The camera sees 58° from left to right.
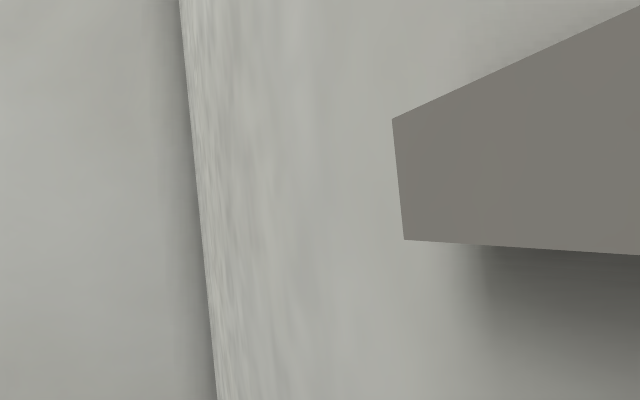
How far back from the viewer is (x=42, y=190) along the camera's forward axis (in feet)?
2.024

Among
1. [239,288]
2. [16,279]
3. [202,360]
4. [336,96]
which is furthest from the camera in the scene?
[202,360]

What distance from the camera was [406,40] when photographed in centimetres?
9.6

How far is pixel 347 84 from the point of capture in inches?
4.98

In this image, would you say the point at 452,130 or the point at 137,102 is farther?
the point at 137,102

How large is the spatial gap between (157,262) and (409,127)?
609 millimetres

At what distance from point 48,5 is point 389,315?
0.639 m

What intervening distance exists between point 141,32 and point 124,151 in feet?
0.442

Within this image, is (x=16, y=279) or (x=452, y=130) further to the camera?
(x=16, y=279)

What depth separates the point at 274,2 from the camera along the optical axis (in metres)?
0.188

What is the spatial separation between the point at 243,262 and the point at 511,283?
10.26 inches

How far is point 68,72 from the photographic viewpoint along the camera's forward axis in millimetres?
628

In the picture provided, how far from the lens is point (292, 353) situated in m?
0.213

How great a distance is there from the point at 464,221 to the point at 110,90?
25.17 inches

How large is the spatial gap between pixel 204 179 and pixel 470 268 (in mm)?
476

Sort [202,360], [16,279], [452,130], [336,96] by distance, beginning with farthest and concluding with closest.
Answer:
[202,360], [16,279], [336,96], [452,130]

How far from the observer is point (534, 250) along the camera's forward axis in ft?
0.223

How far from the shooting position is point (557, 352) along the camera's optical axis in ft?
0.215

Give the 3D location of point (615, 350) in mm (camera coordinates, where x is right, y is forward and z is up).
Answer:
(29, 57, -15)

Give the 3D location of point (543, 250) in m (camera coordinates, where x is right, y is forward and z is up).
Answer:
(0.025, 0.066, -0.006)

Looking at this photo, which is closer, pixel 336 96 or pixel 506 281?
pixel 506 281

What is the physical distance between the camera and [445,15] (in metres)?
0.083

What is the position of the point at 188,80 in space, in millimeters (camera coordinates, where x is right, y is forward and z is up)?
(-142, 628, 129)
